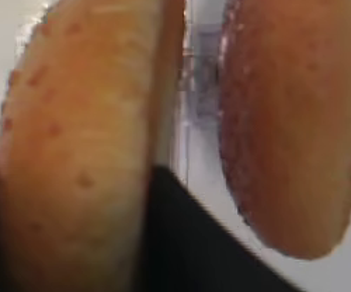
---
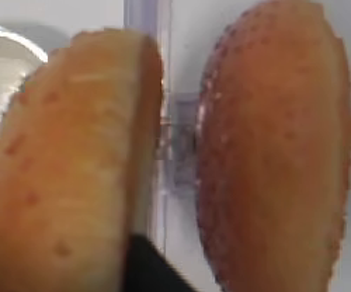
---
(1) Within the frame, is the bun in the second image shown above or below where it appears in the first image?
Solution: below
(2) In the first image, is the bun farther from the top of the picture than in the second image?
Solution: no
